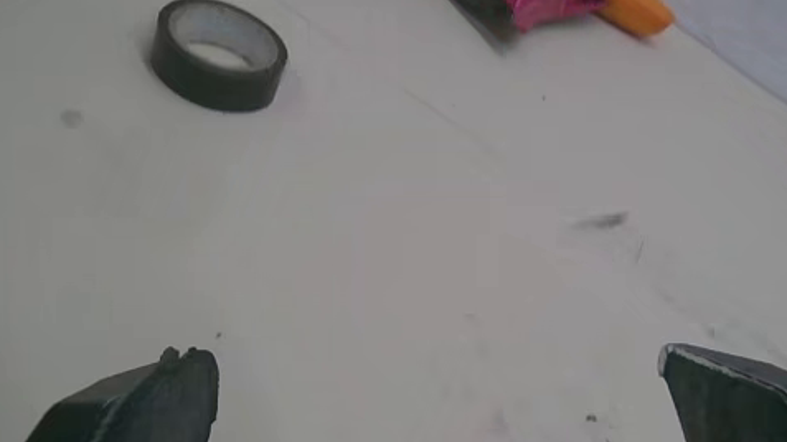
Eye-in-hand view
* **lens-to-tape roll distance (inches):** 11
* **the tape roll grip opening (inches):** 2
